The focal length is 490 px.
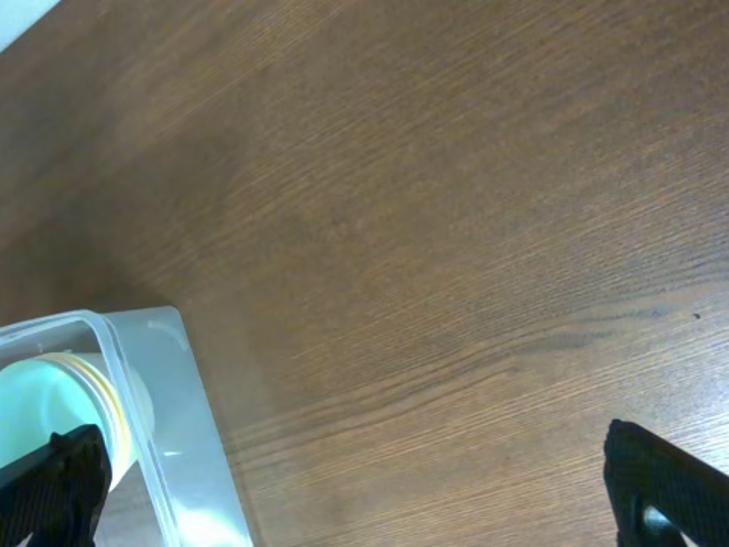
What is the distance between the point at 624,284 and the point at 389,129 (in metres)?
0.18

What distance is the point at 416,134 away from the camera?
338mm

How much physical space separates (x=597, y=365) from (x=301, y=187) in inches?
9.25

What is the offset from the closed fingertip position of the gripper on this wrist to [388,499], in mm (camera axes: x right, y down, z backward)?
(21, 133, -272)

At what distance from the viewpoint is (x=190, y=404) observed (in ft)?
1.22

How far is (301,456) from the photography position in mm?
381

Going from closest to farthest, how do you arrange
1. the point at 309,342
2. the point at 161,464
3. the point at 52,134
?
the point at 161,464 → the point at 309,342 → the point at 52,134

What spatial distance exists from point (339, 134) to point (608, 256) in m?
0.20

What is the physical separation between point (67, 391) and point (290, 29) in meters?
0.31

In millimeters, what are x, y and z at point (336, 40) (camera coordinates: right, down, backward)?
(-20, -165, -346)

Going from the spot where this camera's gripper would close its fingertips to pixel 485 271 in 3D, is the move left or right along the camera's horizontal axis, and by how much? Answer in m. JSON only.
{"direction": "right", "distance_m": 0.085}

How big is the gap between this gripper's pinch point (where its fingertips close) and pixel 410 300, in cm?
25.7

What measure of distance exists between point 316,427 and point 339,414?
0.88 inches

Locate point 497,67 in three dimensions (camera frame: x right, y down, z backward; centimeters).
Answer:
(8.6, -13.3, -32.1)

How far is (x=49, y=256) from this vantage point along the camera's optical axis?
0.43 m

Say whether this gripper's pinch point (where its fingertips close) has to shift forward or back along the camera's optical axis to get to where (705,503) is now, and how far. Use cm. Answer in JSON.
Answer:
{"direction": "back", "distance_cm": 2.4}

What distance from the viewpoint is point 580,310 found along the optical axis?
0.32 meters

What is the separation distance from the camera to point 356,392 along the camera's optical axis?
36.5 centimetres

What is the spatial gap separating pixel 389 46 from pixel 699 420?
0.31m

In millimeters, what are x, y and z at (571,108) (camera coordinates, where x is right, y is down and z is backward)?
(130, -103, -313)

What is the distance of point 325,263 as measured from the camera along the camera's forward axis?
0.36 m

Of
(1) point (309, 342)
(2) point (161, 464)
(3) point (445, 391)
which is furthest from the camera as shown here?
(1) point (309, 342)

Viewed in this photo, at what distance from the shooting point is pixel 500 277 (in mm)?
332

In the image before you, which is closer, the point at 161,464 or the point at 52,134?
the point at 161,464

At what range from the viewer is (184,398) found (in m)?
0.36

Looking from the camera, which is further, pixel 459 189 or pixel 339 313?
pixel 339 313
